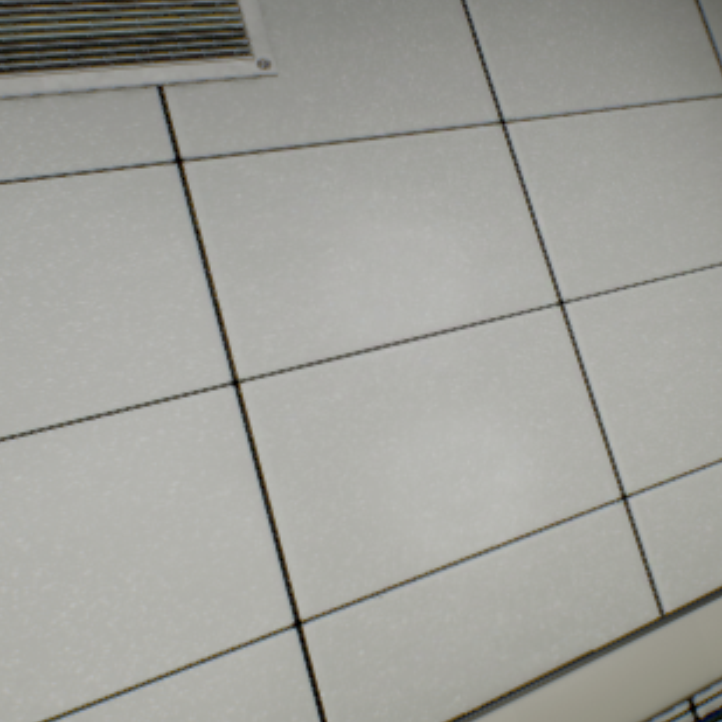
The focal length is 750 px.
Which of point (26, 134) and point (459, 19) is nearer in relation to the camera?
point (26, 134)

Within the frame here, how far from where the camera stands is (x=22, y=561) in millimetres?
1382

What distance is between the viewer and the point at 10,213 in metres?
1.47

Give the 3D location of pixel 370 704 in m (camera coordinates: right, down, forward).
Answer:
(0.02, 0.67, 1.51)

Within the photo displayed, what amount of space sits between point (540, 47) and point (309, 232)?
0.87m

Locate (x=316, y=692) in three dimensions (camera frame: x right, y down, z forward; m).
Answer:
(-0.08, 0.63, 1.49)

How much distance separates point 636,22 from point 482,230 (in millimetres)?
877

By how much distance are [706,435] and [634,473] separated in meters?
0.25

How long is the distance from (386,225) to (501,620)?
904mm

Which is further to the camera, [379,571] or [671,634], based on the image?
[671,634]

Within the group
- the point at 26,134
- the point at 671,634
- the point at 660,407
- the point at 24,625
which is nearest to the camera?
the point at 24,625

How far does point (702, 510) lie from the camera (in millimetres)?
1827

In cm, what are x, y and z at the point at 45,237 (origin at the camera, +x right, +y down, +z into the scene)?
(-61, -25, 149)

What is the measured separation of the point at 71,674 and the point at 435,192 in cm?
123

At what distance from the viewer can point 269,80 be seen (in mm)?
1685

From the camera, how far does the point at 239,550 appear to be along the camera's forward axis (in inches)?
58.7

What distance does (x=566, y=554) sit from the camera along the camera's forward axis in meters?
1.70

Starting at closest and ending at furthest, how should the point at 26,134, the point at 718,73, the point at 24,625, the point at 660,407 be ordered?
the point at 24,625
the point at 26,134
the point at 660,407
the point at 718,73

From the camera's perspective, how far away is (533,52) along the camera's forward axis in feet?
6.32

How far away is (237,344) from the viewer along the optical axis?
1559 millimetres

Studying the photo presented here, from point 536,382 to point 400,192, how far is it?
1.80ft

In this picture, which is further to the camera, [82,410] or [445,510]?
[445,510]

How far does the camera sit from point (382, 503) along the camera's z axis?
1591mm
